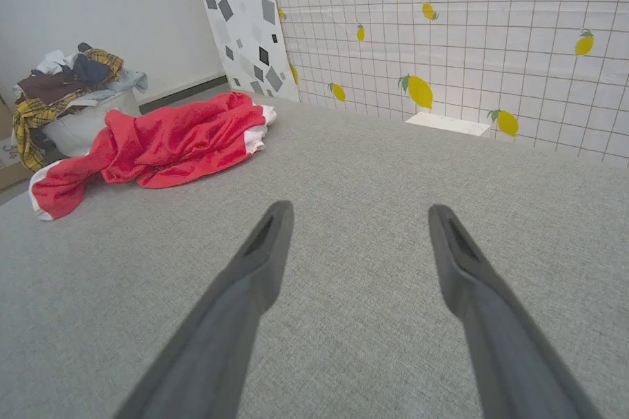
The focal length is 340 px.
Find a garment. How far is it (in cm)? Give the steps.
Pixel: (162, 142)
Opposite edges: (142, 115), (161, 187)
Size in the image = √((161 - 142)² + (187 - 115)²) = 74 px
Actual size ≈ 8.2 cm
Distance from the camera = focal length × actual size / size in the image = 340 × 8.2 / 74 = 37.7 cm
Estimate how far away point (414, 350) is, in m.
0.187
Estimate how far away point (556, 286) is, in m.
0.207
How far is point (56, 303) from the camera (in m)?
0.259
